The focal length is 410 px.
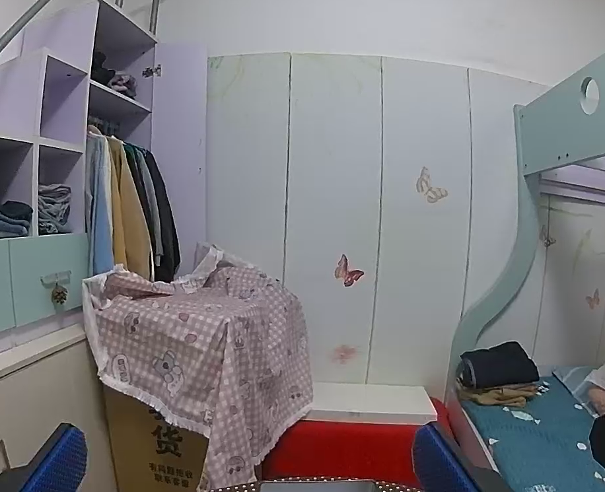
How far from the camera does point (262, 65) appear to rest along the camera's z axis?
5.771ft

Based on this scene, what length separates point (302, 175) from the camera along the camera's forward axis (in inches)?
69.21

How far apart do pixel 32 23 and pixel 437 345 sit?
7.318 feet

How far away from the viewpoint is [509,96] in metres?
1.64

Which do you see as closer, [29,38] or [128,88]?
[29,38]

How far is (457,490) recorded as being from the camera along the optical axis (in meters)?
0.08

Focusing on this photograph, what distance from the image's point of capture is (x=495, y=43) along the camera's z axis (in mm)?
1649

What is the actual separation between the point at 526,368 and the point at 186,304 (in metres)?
1.32

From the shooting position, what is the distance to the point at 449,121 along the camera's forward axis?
1.68 meters

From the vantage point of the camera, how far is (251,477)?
98.8 cm

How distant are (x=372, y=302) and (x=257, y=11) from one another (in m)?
1.48

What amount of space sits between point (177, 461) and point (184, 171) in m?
1.19

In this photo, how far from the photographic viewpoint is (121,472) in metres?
1.11

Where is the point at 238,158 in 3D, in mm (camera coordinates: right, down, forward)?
(-274, -392, 1781)

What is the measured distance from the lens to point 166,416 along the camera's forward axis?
38.17 inches

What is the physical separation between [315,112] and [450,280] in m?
0.93

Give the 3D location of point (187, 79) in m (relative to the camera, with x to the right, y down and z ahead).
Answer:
(-0.496, -0.776, 1.712)

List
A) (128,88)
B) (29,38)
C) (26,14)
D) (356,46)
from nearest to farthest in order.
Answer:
1. (26,14)
2. (29,38)
3. (128,88)
4. (356,46)

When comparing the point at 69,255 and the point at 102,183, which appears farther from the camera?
the point at 102,183

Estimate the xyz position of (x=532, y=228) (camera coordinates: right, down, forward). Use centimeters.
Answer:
(102.9, -11.7, 163.1)

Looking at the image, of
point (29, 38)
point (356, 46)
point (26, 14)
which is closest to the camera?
point (26, 14)

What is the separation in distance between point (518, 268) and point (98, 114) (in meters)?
1.94

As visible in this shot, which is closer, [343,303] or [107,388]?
[107,388]
